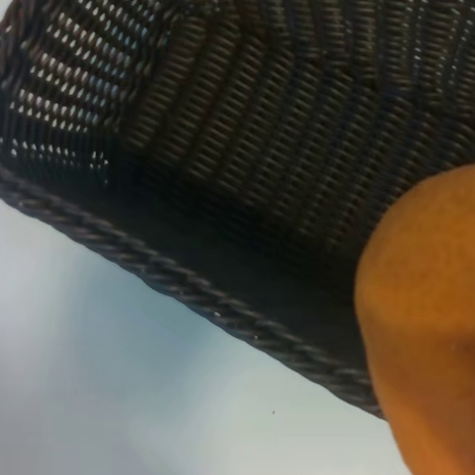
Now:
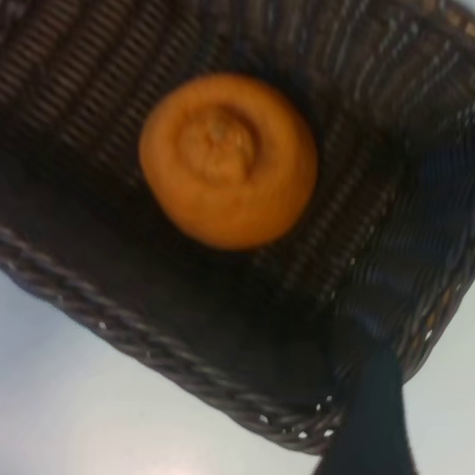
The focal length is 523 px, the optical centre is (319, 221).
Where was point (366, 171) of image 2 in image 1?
[457, 162]
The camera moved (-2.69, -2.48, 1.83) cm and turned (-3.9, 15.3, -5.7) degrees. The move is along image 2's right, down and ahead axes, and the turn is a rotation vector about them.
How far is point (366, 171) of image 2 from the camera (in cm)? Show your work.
Same point in image 1: (457, 162)
Lens distortion: small
Without the rotation = (457, 162) rotated by (3.9, -15.3, 5.7) degrees = (322, 135)
Disparity in x = 322 - 366 = -44 px
Pixels from centre = 322 - 319 = 3 px
Depth = (focal length * move right - pixels from centre * move ahead) / disparity = (523 * (-2.69) - 3 * 1.83) / (-44) = (-1406.87 - 5.49) / (-44) = -1412.36 / (-44) = 32.1 cm
